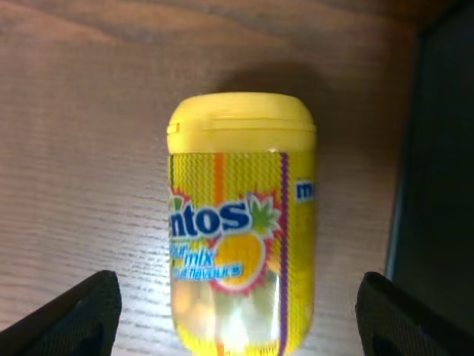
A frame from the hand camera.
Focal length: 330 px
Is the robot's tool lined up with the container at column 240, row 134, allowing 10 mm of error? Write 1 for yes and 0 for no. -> 0
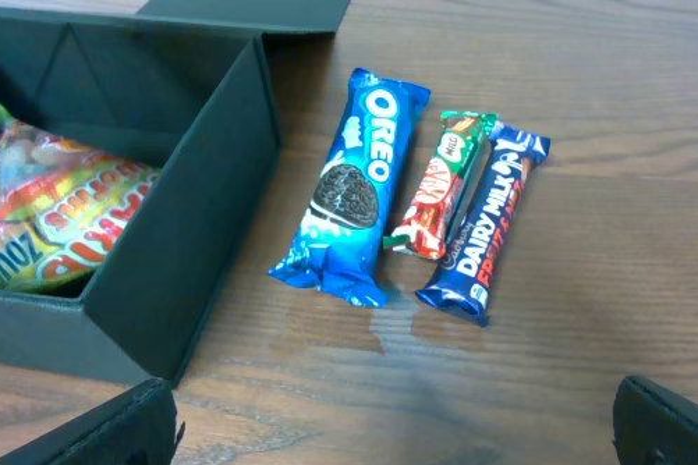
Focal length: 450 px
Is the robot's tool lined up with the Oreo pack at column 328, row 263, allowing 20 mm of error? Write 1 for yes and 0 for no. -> 0
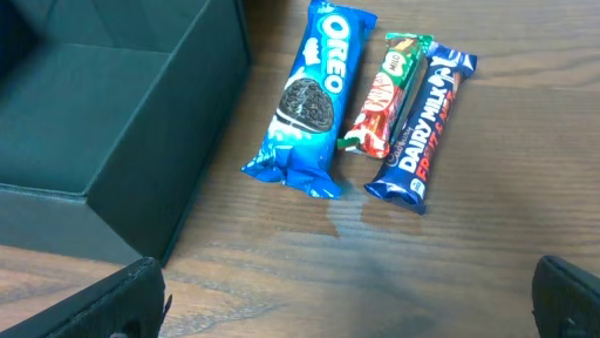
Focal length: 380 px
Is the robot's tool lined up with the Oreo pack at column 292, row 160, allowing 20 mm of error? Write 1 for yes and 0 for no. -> 0
